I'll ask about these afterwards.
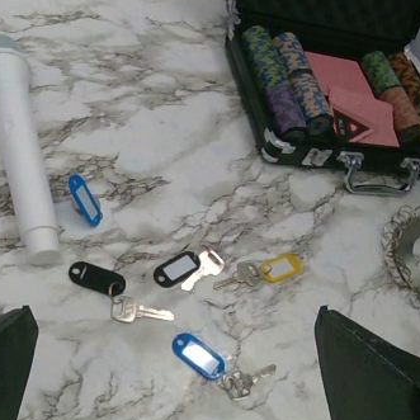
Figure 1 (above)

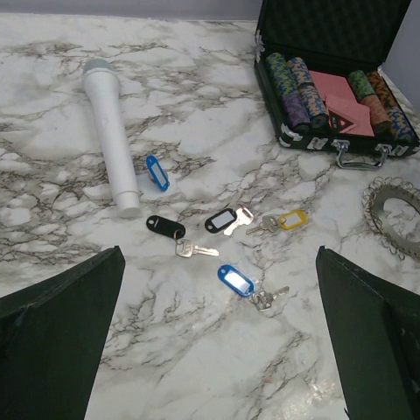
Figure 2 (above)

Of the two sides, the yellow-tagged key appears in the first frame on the right.
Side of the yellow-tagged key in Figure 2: right.
